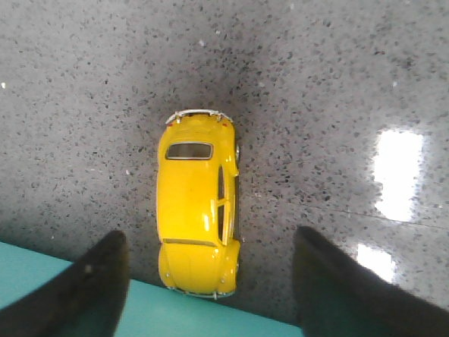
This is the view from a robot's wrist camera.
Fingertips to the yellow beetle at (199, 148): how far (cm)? It measures 9.6 centimetres.
